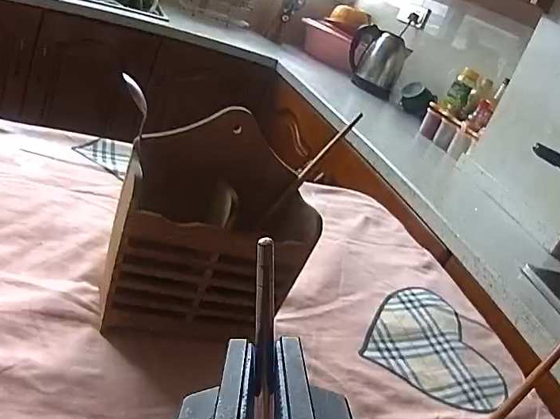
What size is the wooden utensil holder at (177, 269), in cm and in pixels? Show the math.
True span ≈ 18.5 cm
Opposite edges: (205, 338), (221, 110)
Span in pixels = √((221 - 205)² + (338 - 110)²) = 229 px
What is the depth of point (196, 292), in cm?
37.2
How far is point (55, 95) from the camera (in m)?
1.307
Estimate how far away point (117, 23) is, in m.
1.240
